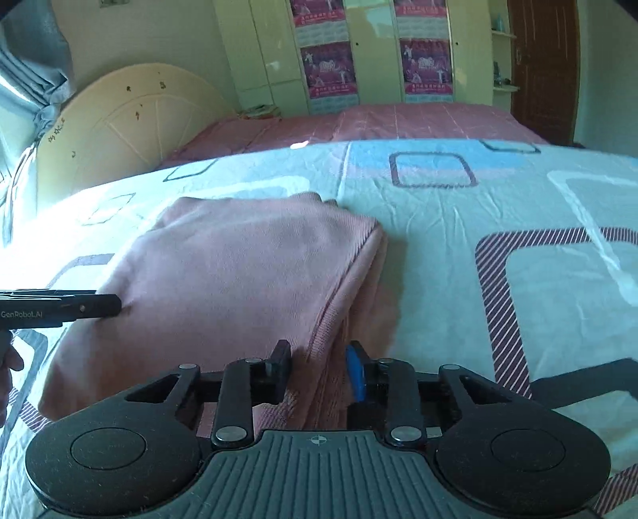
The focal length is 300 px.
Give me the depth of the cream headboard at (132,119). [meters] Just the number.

1.109

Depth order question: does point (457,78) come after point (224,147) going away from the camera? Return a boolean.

True

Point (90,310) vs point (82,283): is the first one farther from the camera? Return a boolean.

False

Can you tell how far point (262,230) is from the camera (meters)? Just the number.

0.249

